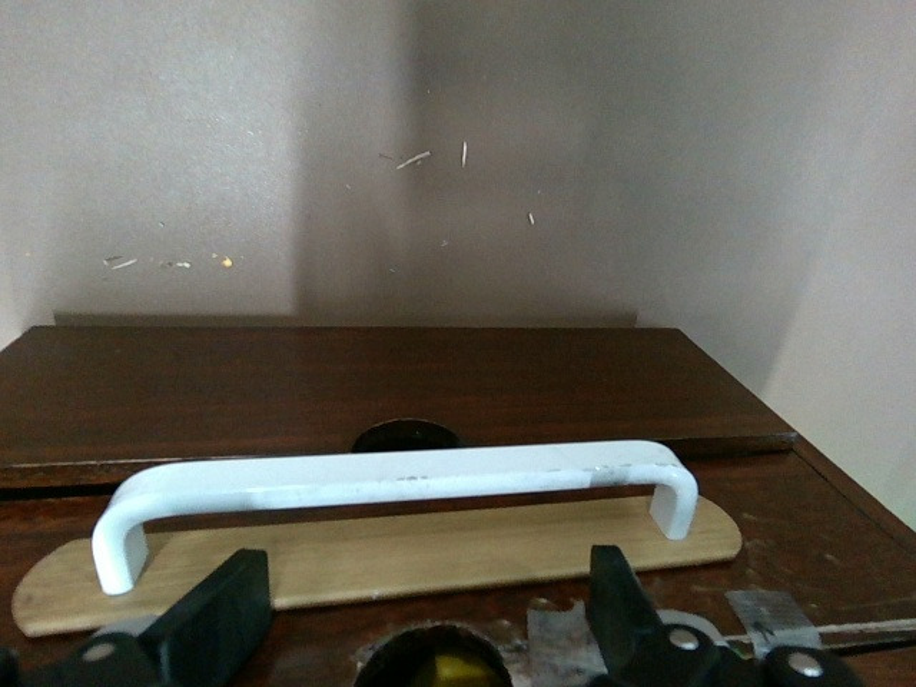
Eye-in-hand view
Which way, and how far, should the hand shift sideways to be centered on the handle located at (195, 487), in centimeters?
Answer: 5.5 centimeters left
